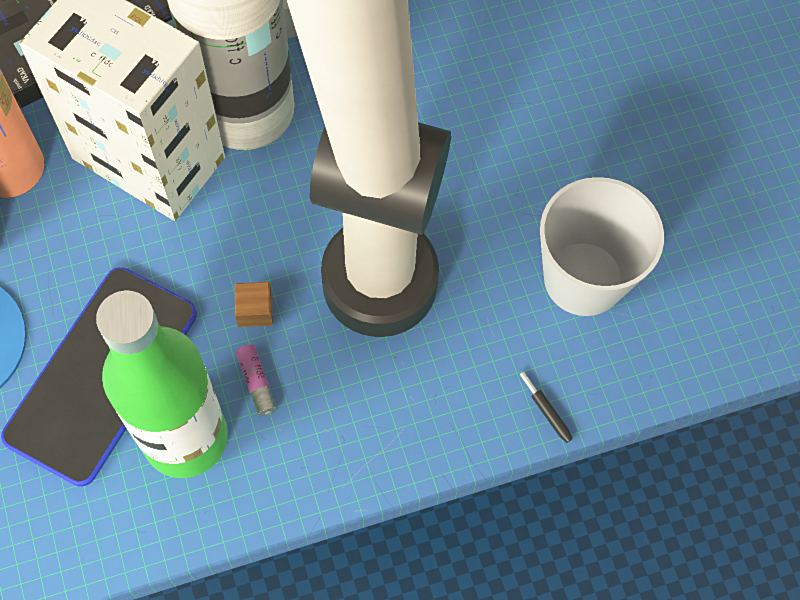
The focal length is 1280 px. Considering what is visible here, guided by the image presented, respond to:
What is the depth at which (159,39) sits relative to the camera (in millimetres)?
826

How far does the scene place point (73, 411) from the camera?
2.912ft

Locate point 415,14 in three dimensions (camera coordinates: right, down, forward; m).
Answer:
(0.012, -0.229, 1.024)

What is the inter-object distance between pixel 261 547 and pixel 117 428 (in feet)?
0.427

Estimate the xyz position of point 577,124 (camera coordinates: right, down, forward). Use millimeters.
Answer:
(138, -136, 990)

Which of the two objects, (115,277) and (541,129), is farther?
(541,129)

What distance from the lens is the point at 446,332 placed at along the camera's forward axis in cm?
92.4

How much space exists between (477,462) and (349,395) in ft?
0.334

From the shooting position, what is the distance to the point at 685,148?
3.227 feet

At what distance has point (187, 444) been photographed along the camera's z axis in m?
0.812

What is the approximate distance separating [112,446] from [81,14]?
11.46 inches

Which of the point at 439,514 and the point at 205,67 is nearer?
the point at 205,67

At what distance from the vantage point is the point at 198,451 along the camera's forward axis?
836 mm

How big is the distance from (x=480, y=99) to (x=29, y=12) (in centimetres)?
35.7

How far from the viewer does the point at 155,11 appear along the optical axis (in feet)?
3.260

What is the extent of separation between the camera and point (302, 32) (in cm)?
52.0

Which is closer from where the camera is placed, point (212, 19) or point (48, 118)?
point (212, 19)
